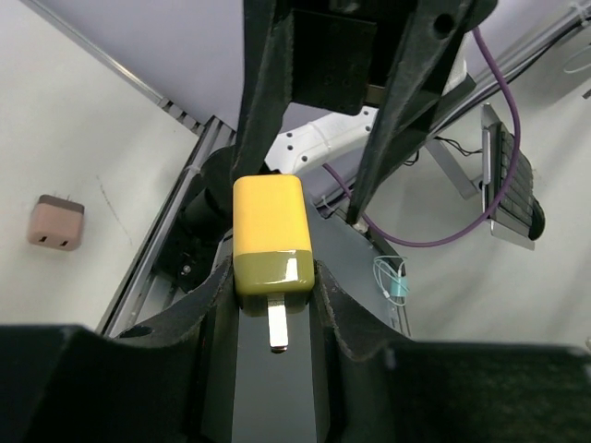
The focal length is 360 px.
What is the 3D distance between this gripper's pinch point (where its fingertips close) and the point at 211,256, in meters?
0.352

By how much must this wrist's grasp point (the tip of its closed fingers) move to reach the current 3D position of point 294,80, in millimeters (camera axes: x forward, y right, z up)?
(38, 6, 92)

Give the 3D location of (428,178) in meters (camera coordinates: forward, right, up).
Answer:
(0.801, 0.297, 0.101)

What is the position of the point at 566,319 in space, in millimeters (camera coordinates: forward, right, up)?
(854, 651, -230)

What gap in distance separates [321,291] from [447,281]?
35.92 inches

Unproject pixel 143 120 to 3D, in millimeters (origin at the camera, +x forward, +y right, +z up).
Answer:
(560, -235, 161)

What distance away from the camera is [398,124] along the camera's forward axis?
0.474 ft

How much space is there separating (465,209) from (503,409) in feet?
2.793

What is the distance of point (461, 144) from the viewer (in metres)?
0.710

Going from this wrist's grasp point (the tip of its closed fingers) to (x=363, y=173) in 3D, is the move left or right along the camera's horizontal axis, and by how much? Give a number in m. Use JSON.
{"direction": "right", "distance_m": 0.032}

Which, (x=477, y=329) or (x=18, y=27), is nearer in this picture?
(x=18, y=27)

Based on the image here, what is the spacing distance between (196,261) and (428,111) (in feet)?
1.182

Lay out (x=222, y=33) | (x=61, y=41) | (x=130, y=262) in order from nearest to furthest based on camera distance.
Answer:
1. (x=130, y=262)
2. (x=61, y=41)
3. (x=222, y=33)

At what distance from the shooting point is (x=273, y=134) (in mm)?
173

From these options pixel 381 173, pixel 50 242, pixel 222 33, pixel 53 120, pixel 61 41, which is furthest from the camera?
pixel 222 33

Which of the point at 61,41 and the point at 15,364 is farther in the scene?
the point at 61,41

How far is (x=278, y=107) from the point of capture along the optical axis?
171 mm

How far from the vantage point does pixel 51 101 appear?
17.85 inches

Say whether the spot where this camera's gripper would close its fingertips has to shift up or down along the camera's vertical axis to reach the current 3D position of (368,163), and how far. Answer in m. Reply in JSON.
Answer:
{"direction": "up", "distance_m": 0.040}

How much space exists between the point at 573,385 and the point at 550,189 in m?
0.912

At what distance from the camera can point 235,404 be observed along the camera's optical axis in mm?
60

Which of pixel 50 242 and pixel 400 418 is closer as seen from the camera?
pixel 400 418

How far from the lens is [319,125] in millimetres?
450

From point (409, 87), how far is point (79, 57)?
577 millimetres

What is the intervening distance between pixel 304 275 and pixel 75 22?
0.698 meters

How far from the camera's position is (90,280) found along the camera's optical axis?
36.7 centimetres

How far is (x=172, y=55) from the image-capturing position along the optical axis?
62.6 centimetres
